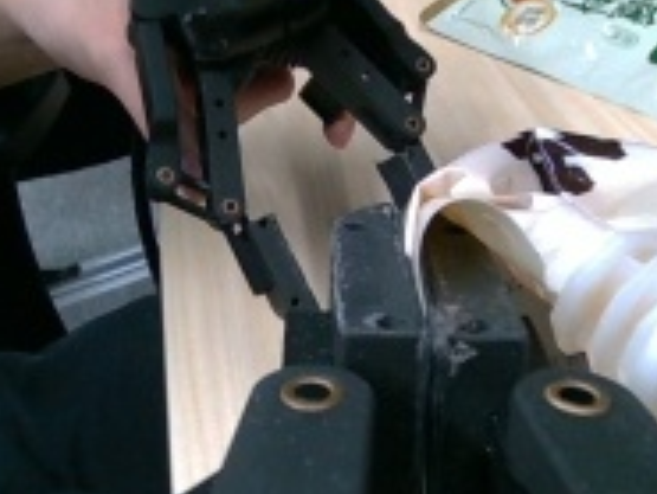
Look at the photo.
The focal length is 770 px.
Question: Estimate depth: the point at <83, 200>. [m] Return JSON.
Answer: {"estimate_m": 1.532}

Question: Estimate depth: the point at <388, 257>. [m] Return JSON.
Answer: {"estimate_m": 0.095}

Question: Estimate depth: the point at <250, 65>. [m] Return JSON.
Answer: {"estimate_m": 0.257}

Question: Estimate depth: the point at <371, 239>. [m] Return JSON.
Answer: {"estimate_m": 0.101}

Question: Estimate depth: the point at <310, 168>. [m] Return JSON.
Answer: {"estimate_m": 0.381}

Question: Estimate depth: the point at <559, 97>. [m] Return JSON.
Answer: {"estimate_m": 0.359}

